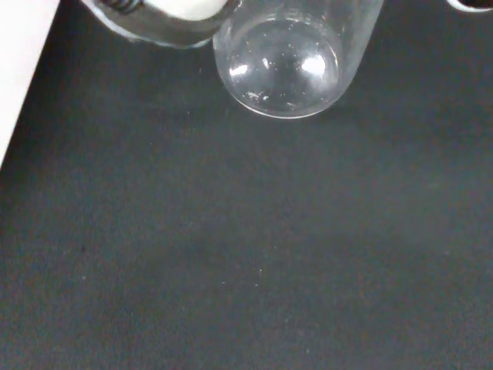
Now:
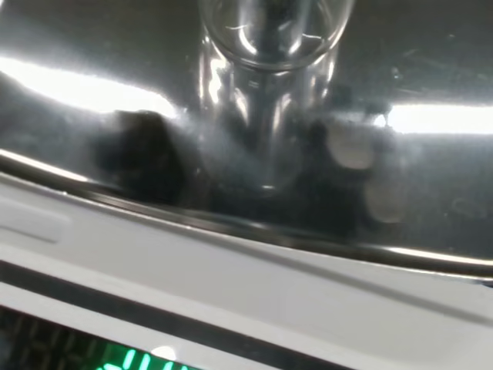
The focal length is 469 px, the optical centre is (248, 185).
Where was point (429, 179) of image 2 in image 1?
out of view
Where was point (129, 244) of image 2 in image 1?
out of view
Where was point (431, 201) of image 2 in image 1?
out of view
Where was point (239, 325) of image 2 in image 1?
out of view
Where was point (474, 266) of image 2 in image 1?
out of view
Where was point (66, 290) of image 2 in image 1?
out of view
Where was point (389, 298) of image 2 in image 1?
out of view
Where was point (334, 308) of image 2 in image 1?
out of view
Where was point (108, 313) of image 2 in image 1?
out of view
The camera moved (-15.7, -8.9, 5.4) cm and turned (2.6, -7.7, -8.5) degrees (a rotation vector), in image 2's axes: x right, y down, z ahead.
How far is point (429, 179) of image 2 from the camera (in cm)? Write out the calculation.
Same point in image 1: out of view, so can't triangulate
Depth: about 14.1 cm
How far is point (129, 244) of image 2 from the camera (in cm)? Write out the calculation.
Same point in image 1: out of view, so can't triangulate
Depth: about 14.8 cm
